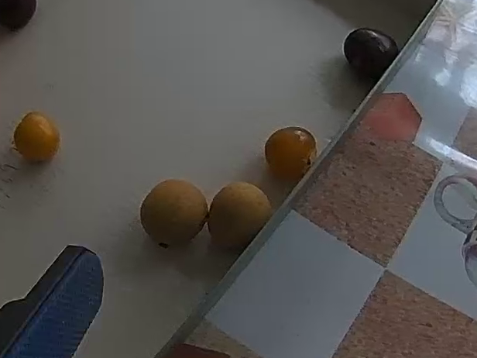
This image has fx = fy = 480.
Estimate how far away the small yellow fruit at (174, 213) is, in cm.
19.4
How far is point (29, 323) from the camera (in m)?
0.075
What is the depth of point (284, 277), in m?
0.195
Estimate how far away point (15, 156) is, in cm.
20.1
